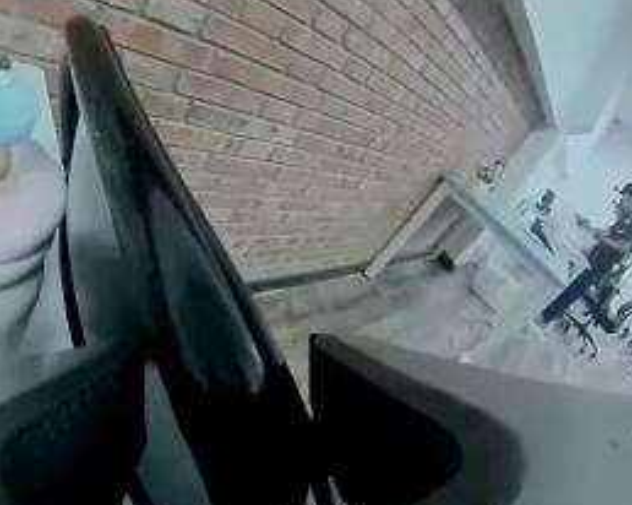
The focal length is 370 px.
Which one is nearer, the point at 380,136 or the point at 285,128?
the point at 285,128

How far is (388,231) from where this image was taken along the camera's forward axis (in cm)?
204.5

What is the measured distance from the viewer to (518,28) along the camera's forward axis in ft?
3.820

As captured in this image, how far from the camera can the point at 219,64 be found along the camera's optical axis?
62.3 centimetres

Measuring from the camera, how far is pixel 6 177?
7.3 centimetres

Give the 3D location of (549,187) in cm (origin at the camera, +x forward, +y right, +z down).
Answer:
(549.6, 367.3, -84.2)

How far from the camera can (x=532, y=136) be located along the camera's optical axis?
2.695m

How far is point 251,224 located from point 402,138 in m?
0.659

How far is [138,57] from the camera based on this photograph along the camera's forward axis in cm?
50.6

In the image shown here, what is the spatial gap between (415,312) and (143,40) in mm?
2165

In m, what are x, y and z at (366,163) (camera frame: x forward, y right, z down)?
(1.305, 0.185, -0.312)

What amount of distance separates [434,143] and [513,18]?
1.986 feet

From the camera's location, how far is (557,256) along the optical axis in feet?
6.805

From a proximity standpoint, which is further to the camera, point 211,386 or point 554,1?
point 554,1

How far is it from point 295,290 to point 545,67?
59.65 inches

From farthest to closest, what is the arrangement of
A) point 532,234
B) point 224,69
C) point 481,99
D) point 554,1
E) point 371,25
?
1. point 532,234
2. point 481,99
3. point 554,1
4. point 371,25
5. point 224,69

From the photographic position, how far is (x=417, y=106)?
4.077ft

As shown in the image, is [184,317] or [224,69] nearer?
[184,317]

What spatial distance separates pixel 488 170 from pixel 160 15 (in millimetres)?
1885

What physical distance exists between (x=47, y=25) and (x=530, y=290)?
12.073ft

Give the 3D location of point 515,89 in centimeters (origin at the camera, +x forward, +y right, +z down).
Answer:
(180.4, 110.5, -80.5)

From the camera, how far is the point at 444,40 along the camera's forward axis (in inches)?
41.25

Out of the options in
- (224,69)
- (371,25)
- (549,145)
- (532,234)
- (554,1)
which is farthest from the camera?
(549,145)
